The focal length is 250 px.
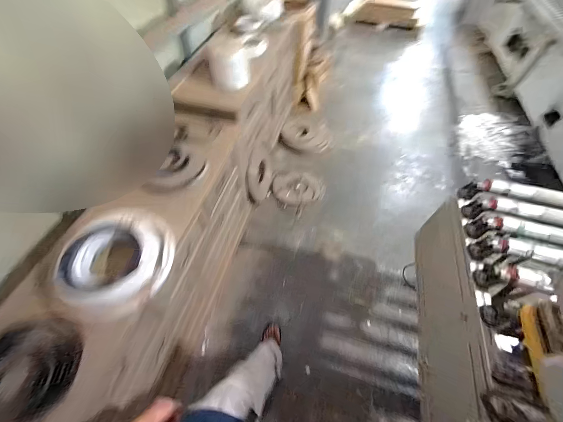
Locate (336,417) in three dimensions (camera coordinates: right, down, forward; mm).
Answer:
(268, 1009, 1208)

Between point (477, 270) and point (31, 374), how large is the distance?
128.2 cm

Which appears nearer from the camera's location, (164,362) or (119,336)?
(119,336)

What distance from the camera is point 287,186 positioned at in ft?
6.74

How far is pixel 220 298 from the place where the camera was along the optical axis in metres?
1.53

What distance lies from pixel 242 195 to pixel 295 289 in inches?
27.72

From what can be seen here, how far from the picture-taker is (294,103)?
8.371ft

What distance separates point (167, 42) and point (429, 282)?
1.79 m

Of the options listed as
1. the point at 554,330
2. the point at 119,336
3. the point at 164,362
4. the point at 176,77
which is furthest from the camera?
the point at 176,77

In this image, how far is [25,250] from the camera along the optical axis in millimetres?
910

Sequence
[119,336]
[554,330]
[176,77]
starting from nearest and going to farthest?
[554,330], [119,336], [176,77]

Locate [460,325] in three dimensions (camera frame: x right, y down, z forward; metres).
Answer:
(0.543, 0.349, 0.753)

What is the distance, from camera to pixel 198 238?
1096 millimetres

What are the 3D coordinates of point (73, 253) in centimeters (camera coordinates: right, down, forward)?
(-63.8, 13.0, 76.1)

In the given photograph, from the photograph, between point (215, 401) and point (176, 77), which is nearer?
point (215, 401)

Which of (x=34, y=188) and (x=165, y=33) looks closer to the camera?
(x=34, y=188)

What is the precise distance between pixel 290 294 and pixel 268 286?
149 millimetres

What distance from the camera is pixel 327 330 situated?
150.8 cm

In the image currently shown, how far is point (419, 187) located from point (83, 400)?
241.1 cm

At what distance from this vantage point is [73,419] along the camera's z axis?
65.2 cm

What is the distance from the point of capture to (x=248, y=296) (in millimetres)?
1582

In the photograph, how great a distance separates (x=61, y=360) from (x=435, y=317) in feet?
3.79

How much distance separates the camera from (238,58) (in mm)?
1228
